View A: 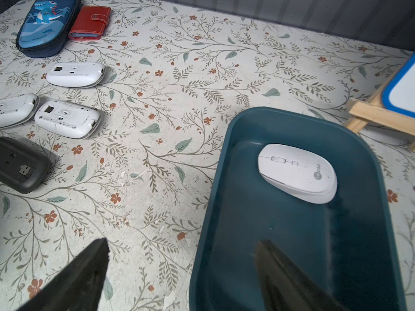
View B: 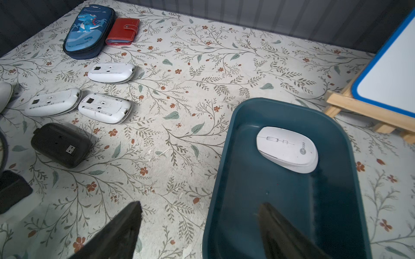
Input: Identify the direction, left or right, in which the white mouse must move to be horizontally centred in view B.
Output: left
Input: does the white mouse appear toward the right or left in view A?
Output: right
